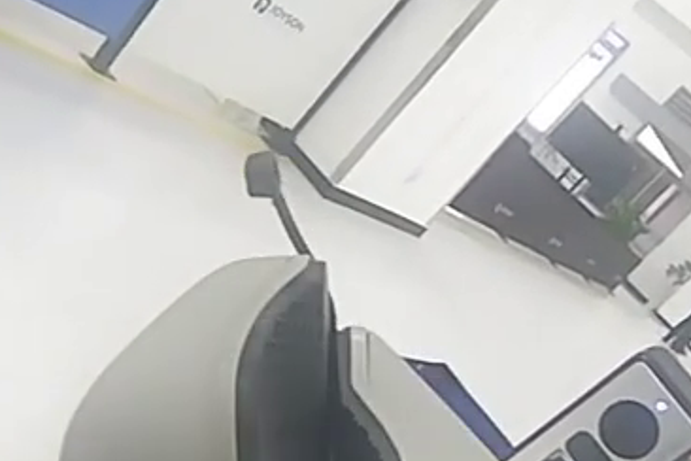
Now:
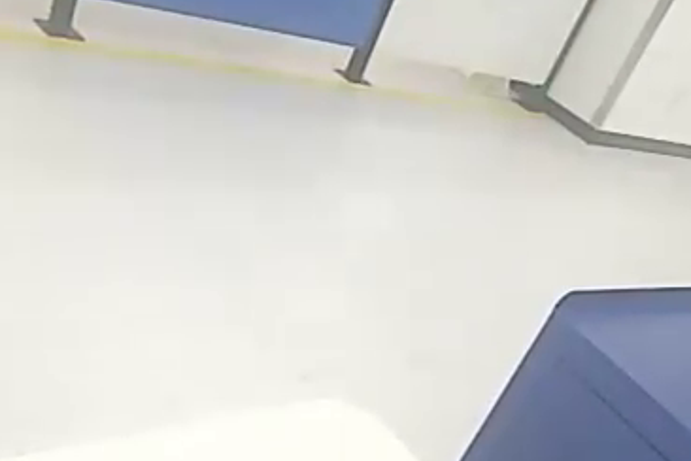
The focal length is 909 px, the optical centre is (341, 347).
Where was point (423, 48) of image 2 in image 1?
[179, 59]
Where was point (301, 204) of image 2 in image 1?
[1, 183]
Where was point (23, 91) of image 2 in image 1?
out of view
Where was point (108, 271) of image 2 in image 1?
out of view
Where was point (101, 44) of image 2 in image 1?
out of view
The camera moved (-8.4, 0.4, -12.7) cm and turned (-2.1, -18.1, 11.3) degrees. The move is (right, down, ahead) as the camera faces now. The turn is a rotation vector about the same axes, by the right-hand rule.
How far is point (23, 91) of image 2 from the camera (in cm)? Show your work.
Match in image 1: out of view, so can't triangulate
Depth ≈ 267.7 cm
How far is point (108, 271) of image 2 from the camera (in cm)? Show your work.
Match in image 1: out of view, so can't triangulate
Depth ≈ 207.5 cm
